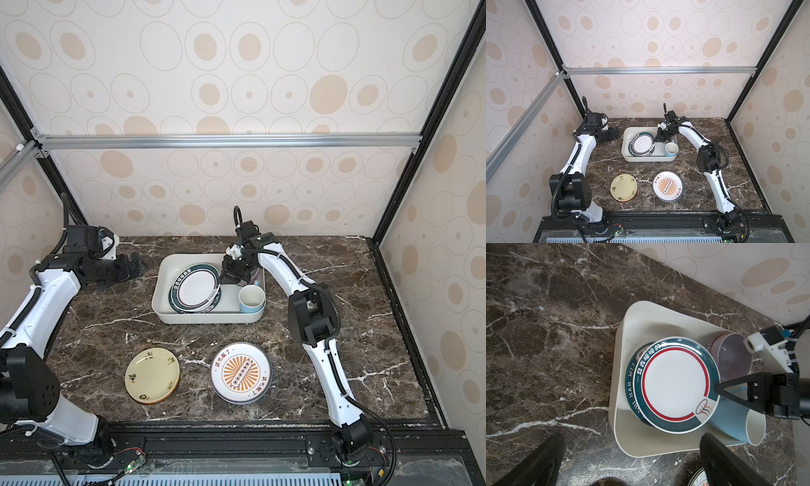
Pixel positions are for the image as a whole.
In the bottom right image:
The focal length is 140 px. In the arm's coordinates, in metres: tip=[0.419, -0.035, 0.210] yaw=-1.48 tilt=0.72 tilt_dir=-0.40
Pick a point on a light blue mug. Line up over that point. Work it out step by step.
Light blue mug: pixel (736, 420)
Spot straight below the gripper: (591, 405)
Gap right in the picture ≈ 0.297 m
Gap up in the picture ≈ -0.037 m
Picture right, in the arm's axes = (cos(yaw), sin(yaw)) = (cos(-1.48), sin(-1.48)) = (0.091, -0.996)
Picture up, in the arm's axes = (-sin(yaw), cos(yaw)) = (0.996, 0.091)
Move = gap right × picture right + gap up × picture up = 0.297 × (0.091, -0.996) + (-0.037) × (0.996, 0.091) = (-0.010, -0.299) m
New position = tip + move = (0.419, -0.035) + (-0.010, -0.299) = (0.409, -0.334) m
Distance to move = √((-0.010)² + (-0.299)²) = 0.299 m
Already lined up (within 0.02 m)? 0.299 ≥ 0.02, so no
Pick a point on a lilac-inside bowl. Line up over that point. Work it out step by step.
Lilac-inside bowl: pixel (733, 358)
Spot straight below the gripper: (591, 405)
Gap right in the picture ≈ 0.355 m
Gap up in the picture ≈ 0.101 m
Picture right, in the arm's axes = (cos(yaw), sin(yaw)) = (cos(-1.48), sin(-1.48)) = (0.091, -0.996)
Picture up, in the arm's axes = (-sin(yaw), cos(yaw)) = (0.996, 0.091)
Move = gap right × picture right + gap up × picture up = 0.355 × (0.091, -0.996) + 0.101 × (0.996, 0.091) = (0.133, -0.344) m
New position = tip + move = (0.419, -0.035) + (0.133, -0.344) = (0.552, -0.379) m
Distance to move = √(0.133² + (-0.344)²) = 0.369 m
Already lined up (within 0.02 m)? 0.369 ≥ 0.02, so no
